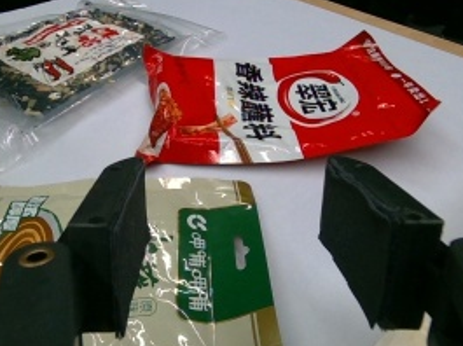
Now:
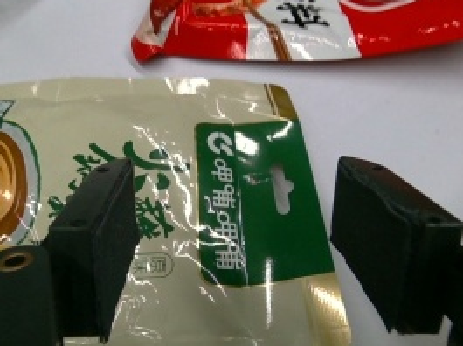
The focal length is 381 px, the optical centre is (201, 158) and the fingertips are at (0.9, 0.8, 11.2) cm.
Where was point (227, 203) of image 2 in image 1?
[199, 264]
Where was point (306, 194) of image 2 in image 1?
[258, 256]
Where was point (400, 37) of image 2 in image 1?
[333, 144]
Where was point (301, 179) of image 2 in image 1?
[255, 245]
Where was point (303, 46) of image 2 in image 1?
[263, 152]
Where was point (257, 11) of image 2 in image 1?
[228, 129]
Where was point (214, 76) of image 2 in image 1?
[194, 175]
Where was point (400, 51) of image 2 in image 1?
[333, 153]
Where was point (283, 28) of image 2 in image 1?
[247, 141]
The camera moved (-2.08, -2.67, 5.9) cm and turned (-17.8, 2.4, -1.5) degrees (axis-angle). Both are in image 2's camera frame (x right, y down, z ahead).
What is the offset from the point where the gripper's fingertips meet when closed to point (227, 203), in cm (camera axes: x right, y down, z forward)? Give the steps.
Match in image 1: (199, 264)
Lens distortion: small
Without the rotation = (199, 264) rotated by (17.8, -2.4, 1.5) degrees = (182, 143)
Shift in y = 143 − 203 = -60 px
Pixels from centre = 143 − 158 = -15 px
Depth = (focal length × move down − pixels from centre × move ahead) / shift = (381 × (-2.67) − (-15) × 5.9) / (-60) = (-1017.27 − (-88.5)) / (-60) = -928.77 / (-60) = 15.5 cm
Right of the camera = (x − centre x) × depth / focal length = (227 − 201) × 15.5 / 381 = 1.1 cm
Down from the camera = (y − centre y) × depth / focal length = (203 − 158) × 15.5 / 381 = 1.8 cm
From the fingertips = (right, down, depth) − fingertips = (1.1, 1.8, 15.5) − (0.9, 0.8, 11.2) = (0.2, 1.0, 4.3) cm
If I closed now, would that point be between the fingertips? no
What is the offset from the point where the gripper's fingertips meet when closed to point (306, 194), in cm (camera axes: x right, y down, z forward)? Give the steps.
Match in image 1: (258, 256)
Lens distortion: small
Without the rotation = (258, 256) rotated by (17.8, -2.4, 1.5) degrees = (239, 137)
Shift in x = 239 − 306 = -67 px
Pixels from centre = 239 − 201 = 38 px
Depth = (focal length × move right − pixels from centre × move ahead) / shift = (381 × (-2.08) − 38 × 5.9) / (-67) = (-792.48 − 224.2) / (-67) = -1016.68 / (-67) = 15.2 cm
Right of the camera = (x − centre x) × depth / focal length = (306 − 201) × 15.2 / 381 = 4.2 cm
Down from the camera = (y − centre y) × depth / focal length = (194 − 158) × 15.2 / 381 = 1.4 cm
From the fingertips = (right, down, depth) − fingertips = (4.2, 1.4, 15.2) − (0.9, 0.8, 11.2) = (3.3, 0.6, 4.0) cm
If I closed now, would that point be between the fingertips? no
